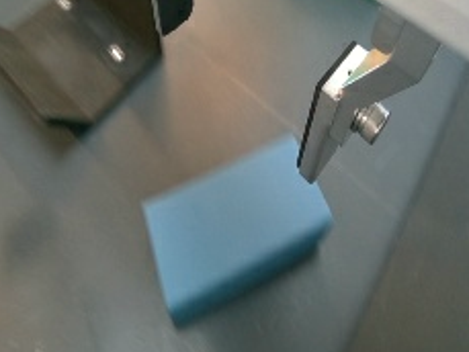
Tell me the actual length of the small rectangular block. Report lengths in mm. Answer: 98 millimetres
